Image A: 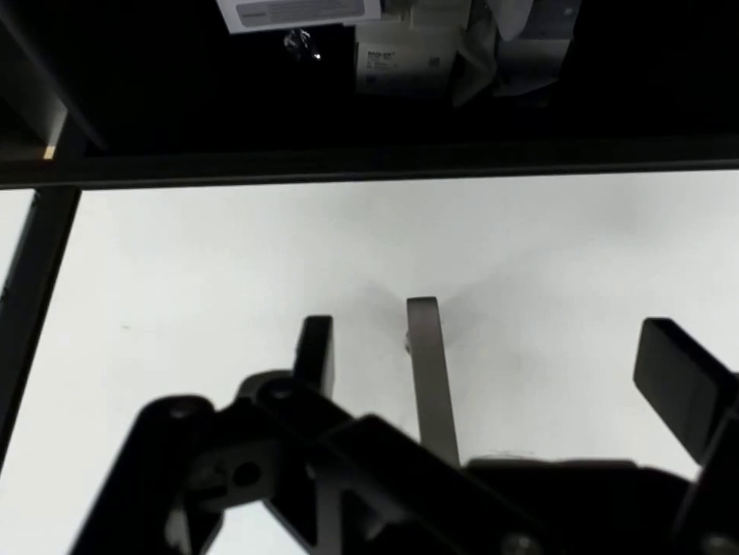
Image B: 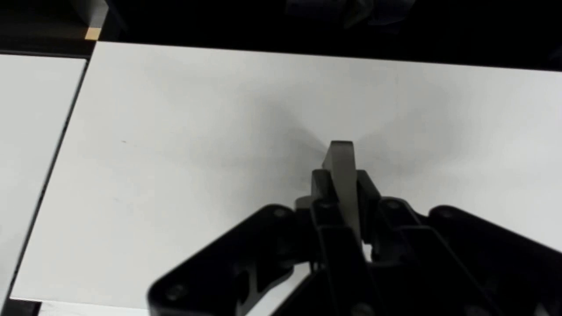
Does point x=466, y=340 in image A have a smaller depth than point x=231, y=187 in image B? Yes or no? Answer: no
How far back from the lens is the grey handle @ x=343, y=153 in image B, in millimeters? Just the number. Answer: 162
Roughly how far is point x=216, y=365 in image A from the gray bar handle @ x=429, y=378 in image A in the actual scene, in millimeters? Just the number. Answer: 89
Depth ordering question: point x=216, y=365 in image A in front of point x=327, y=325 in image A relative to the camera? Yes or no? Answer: no
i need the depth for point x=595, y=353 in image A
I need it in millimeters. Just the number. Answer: 227
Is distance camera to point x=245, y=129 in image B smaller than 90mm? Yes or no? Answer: no
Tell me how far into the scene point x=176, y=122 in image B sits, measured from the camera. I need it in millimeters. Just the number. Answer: 214
